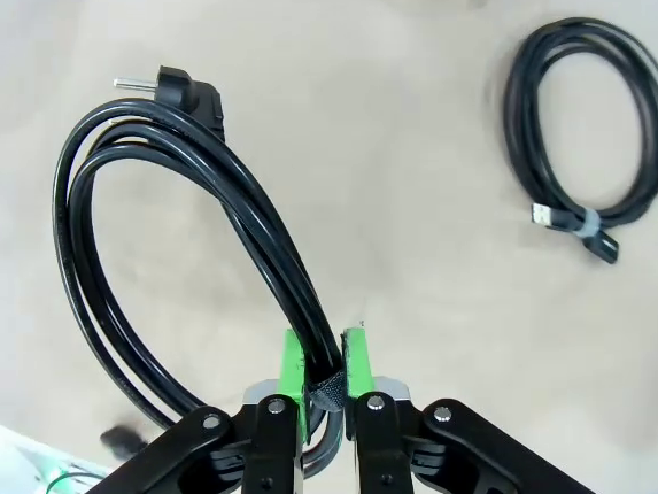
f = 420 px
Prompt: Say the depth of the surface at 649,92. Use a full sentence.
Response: Seen from the camera, the surface at 649,92 lies at a depth of 0.230 meters.

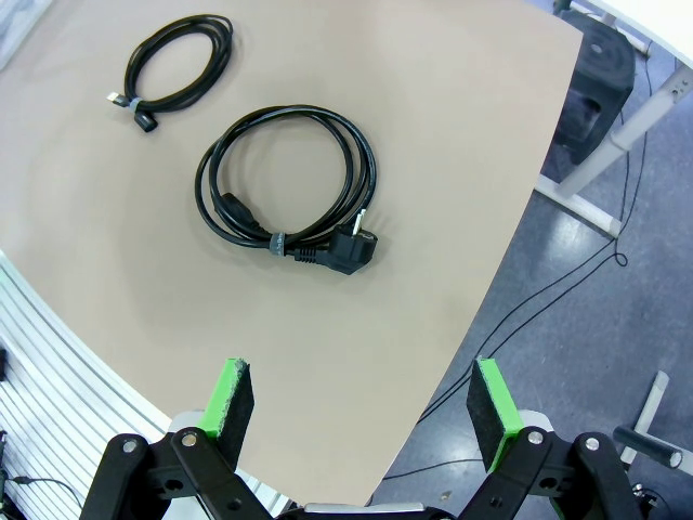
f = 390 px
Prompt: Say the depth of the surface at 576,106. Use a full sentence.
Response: Seen from the camera, the surface at 576,106 lies at a depth of 1.146 meters.

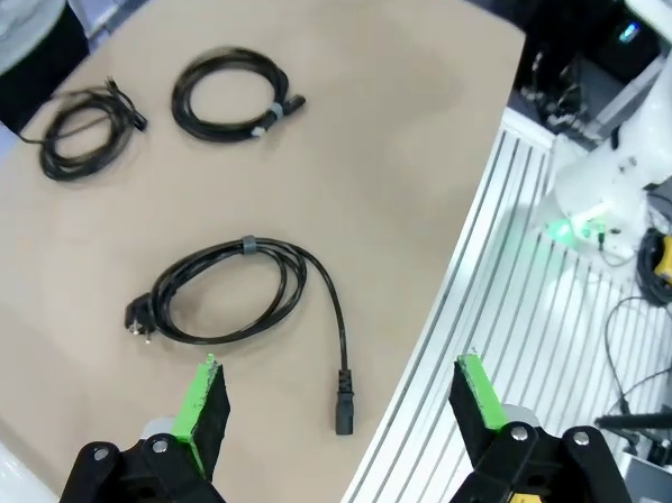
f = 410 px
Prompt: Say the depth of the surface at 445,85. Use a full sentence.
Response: Seen from the camera, the surface at 445,85 lies at a depth of 0.535 meters.

